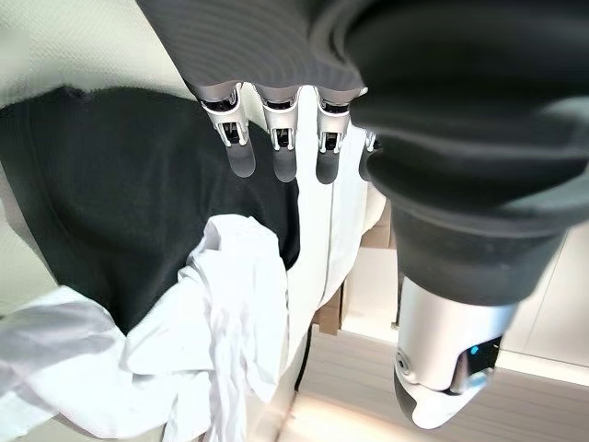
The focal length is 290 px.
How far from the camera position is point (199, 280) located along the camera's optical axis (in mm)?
303

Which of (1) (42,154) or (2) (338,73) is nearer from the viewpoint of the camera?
(2) (338,73)

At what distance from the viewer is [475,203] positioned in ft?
0.167

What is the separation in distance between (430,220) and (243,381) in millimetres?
401

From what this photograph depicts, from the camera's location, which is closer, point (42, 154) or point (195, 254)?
point (42, 154)

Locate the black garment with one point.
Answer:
(110, 184)

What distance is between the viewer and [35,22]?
0.181m

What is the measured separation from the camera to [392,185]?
62mm

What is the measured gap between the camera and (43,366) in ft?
0.692

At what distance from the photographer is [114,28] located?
22.2cm

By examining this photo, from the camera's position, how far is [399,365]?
0.090 m

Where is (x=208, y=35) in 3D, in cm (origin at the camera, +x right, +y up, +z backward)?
(-2.2, 4.5, -6.3)

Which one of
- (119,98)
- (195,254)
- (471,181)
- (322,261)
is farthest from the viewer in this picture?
(322,261)

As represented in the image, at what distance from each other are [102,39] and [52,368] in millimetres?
252

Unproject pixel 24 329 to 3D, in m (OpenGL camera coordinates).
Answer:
(-0.197, -0.060, -0.198)

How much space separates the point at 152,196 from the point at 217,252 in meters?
0.090

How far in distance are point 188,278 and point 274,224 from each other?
154 millimetres

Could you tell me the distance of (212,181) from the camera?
0.319 meters
